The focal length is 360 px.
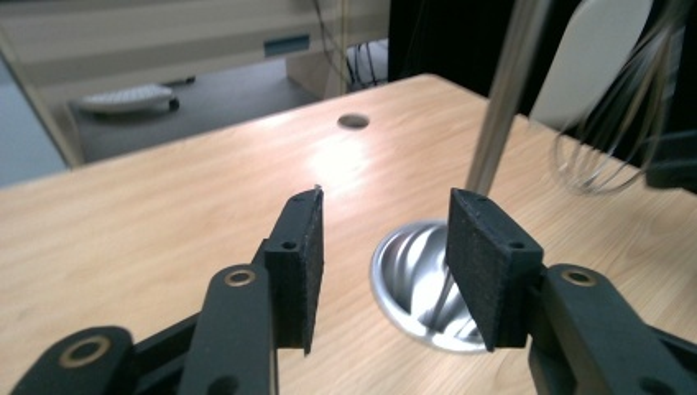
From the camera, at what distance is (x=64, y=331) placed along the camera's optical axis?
0.283 metres

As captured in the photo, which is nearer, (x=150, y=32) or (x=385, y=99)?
(x=385, y=99)

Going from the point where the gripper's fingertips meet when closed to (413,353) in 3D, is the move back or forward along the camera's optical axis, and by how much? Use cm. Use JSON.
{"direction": "forward", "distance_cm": 16.3}

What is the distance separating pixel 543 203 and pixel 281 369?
1.122ft

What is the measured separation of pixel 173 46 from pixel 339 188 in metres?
1.171

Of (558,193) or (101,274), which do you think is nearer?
(101,274)

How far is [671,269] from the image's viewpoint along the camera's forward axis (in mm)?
347

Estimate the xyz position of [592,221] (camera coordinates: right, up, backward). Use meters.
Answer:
(0.273, -0.027, -0.397)

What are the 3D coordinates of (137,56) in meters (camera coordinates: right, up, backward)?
(-0.735, 0.489, -1.228)

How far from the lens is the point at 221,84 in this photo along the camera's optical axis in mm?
2052

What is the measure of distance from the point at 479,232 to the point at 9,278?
0.418m

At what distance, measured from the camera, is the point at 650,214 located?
409mm

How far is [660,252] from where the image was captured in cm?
36.3

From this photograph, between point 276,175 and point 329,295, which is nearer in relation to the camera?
point 329,295

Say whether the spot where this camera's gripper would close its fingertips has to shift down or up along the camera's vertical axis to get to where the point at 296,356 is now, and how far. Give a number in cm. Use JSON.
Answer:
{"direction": "down", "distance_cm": 11.4}

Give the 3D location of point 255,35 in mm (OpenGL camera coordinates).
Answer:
(-370, 642, -1407)

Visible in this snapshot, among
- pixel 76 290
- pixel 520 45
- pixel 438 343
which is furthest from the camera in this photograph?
pixel 76 290

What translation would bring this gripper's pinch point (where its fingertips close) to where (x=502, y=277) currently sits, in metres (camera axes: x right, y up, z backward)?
(0.021, -0.009, 0.041)

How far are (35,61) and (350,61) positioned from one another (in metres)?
1.322

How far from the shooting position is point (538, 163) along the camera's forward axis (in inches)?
19.07

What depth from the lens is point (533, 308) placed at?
0.231 ft

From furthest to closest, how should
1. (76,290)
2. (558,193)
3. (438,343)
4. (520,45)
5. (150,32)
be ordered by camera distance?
(150,32)
(558,193)
(76,290)
(438,343)
(520,45)

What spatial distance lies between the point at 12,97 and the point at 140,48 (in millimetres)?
397

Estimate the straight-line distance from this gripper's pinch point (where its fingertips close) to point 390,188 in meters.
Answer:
0.323

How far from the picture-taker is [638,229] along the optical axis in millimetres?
389

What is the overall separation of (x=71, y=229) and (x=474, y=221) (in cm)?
42.7

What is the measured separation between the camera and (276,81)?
2116 millimetres
